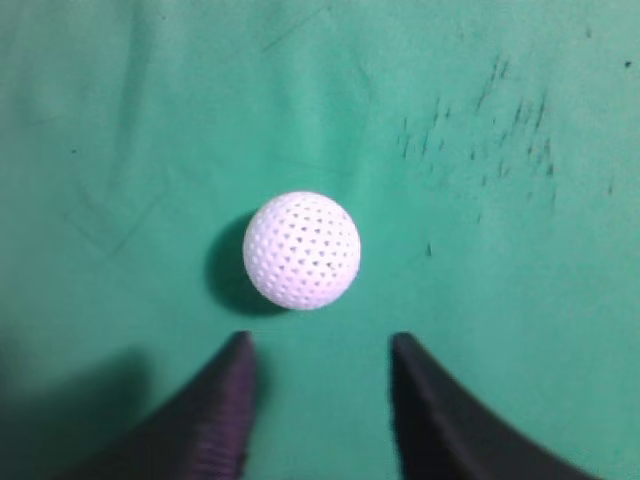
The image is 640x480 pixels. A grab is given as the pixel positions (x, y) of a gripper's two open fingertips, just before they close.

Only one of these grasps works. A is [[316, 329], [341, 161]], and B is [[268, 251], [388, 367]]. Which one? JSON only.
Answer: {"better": "A", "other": "finger_hits_object"}

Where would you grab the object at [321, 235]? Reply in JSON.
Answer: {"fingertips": [[245, 186], [369, 299]]}

